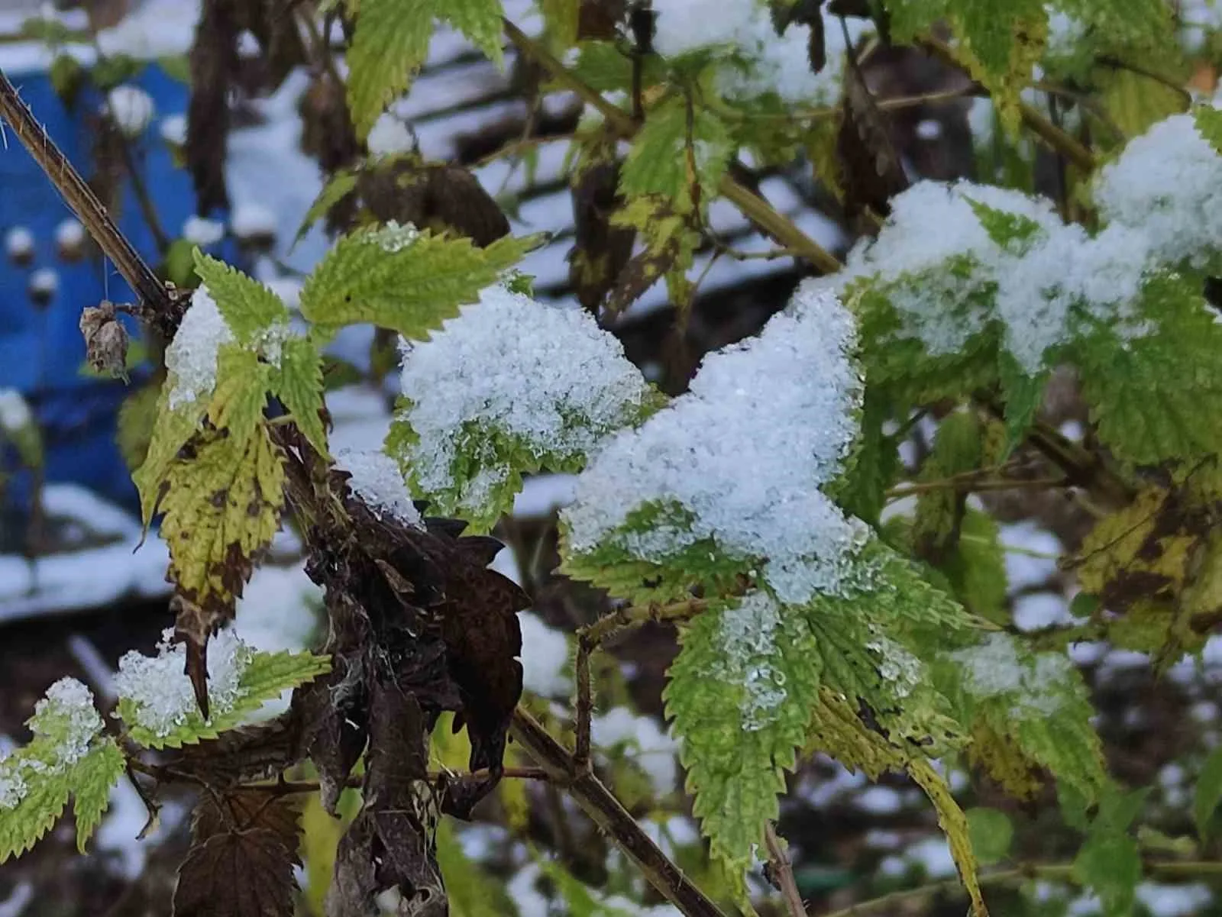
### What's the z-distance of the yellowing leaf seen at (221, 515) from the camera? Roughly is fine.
Roughly 33 centimetres.

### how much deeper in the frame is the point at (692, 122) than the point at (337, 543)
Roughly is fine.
It's 15 centimetres farther away.

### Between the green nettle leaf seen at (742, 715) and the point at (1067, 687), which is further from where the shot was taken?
I'd go with the point at (1067, 687).

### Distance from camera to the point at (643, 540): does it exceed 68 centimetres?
Nope

